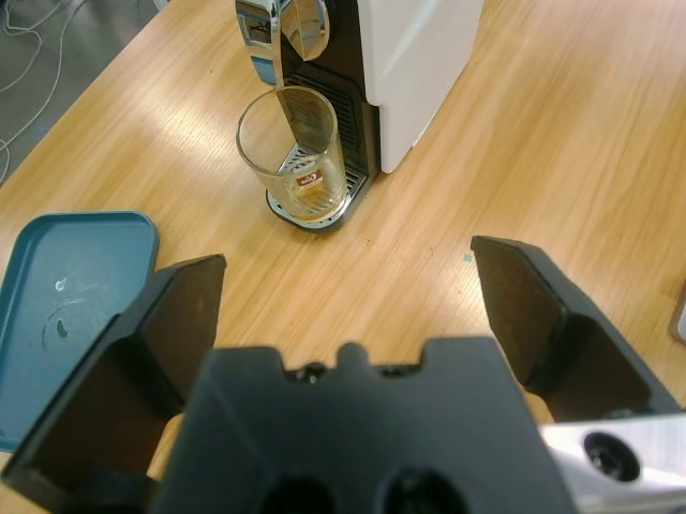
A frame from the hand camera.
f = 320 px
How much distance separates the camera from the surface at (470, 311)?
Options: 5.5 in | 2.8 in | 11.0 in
11.0 in
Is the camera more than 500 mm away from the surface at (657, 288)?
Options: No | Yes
No
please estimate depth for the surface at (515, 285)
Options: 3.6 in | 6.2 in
3.6 in
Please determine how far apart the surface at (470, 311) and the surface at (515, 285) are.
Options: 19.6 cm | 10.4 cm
19.6 cm
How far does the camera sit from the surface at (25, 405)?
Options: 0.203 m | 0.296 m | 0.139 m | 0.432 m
0.296 m
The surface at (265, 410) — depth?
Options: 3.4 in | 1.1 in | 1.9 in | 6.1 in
1.9 in
